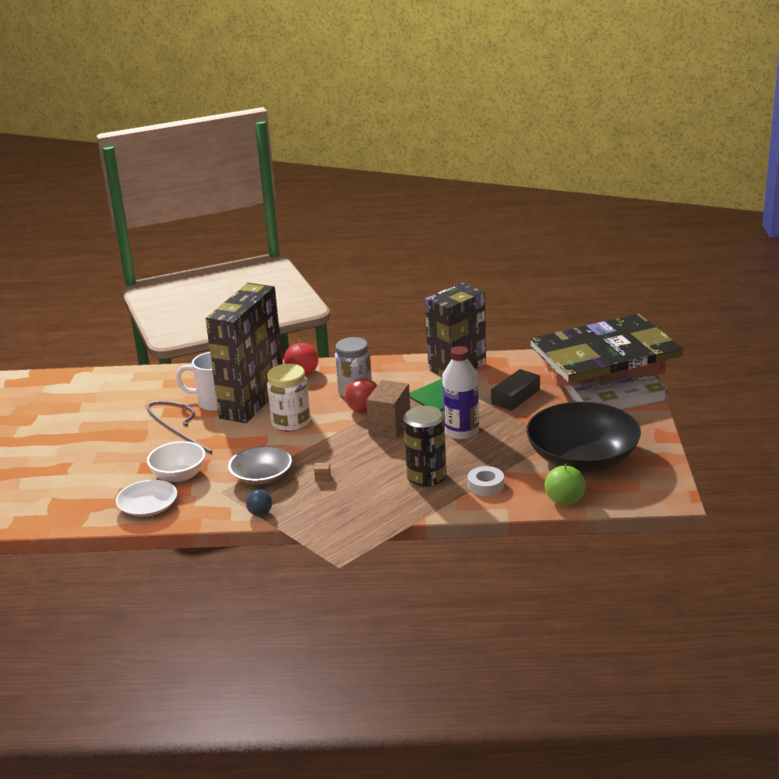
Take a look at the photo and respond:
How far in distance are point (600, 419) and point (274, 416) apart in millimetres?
573

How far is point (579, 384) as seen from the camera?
235.6 centimetres

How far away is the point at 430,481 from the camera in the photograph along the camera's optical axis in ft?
6.97

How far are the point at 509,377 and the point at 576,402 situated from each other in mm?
176

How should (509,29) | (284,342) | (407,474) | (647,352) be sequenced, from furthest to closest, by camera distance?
(509,29), (284,342), (647,352), (407,474)

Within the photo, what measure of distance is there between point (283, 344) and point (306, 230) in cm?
131.8

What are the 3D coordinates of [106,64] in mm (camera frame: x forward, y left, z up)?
(5541, 1212, 1392)

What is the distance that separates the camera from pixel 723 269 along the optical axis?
13.948 feet

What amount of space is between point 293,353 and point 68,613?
877mm

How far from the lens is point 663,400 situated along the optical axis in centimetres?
233.5

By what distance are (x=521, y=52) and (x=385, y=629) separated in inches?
106.02

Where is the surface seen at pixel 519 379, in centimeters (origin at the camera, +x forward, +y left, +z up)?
(237.1, -23.9, 1.8)

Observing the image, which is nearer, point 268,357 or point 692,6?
point 268,357

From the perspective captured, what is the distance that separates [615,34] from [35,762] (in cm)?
323.6

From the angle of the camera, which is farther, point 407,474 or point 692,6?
point 692,6

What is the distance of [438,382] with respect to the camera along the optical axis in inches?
95.74

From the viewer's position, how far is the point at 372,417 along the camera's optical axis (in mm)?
2263

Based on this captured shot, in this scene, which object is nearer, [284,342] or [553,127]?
[284,342]

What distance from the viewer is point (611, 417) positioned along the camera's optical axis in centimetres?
222.4

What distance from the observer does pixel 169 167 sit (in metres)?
3.18

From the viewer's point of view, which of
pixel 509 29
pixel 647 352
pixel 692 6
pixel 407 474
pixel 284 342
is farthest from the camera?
pixel 509 29

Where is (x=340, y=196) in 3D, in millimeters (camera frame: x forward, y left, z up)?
(5021, 192, 748)

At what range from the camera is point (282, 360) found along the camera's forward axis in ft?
8.00
